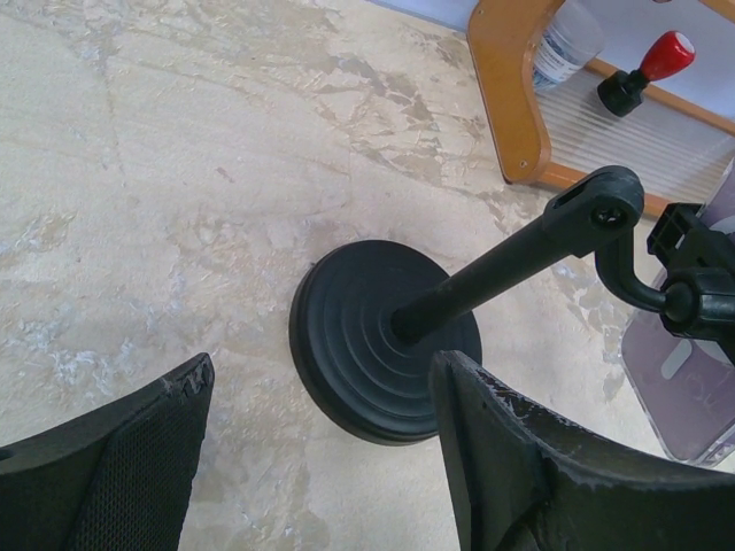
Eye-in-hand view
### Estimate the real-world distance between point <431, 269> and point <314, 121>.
roughly 12 cm

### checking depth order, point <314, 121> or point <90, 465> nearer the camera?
point <90, 465>

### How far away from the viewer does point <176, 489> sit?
roughly 11 cm

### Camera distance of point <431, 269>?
roughly 29 cm

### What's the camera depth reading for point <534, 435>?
roughly 9 cm

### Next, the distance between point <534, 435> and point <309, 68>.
roughly 31 cm

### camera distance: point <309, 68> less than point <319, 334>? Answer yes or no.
no

